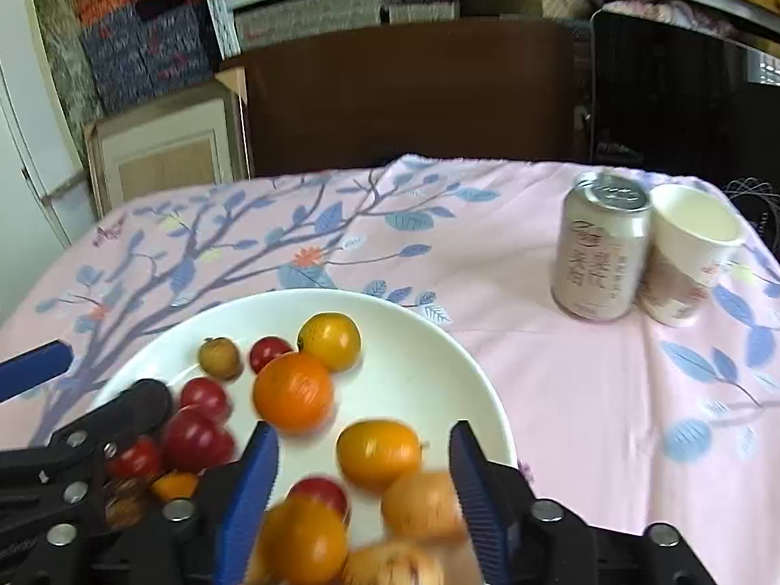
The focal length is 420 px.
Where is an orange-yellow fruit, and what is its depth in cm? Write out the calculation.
Location: (378, 453)
Endpoints: (342, 474), (412, 429)
Size in the image = sqrt((412 - 342)^2 + (474 - 429)^2) = 83 px
True size ≈ 4.0 cm
Depth = focal length * true size / size in the image = 420 * 4.0 / 83 = 20.2 cm
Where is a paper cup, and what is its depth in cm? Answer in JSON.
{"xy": [690, 254], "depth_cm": 19.8}
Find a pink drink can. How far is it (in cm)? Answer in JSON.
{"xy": [599, 254], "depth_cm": 22.7}
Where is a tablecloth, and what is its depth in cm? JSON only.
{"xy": [633, 420], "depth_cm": 20.3}
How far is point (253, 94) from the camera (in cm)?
95.4
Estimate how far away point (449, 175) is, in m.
0.432
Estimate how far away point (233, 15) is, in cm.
85.6
